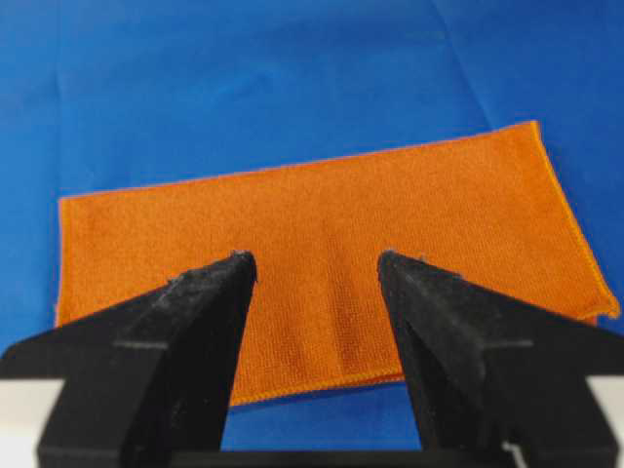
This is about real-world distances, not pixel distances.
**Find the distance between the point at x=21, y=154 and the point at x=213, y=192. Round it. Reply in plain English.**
Approximately 15cm.

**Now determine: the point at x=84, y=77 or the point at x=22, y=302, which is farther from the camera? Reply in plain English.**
Probably the point at x=84, y=77.

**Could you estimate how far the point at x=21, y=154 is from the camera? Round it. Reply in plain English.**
About 43cm from the camera.

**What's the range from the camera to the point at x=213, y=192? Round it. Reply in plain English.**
38cm from the camera.

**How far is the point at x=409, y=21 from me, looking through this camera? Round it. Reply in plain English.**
48cm, roughly.

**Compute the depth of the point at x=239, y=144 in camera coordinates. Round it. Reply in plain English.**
Roughly 42cm from the viewpoint.

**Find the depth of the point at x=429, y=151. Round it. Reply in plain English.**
The depth is 39cm.

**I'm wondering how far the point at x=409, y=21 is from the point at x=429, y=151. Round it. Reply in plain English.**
I get 14cm.

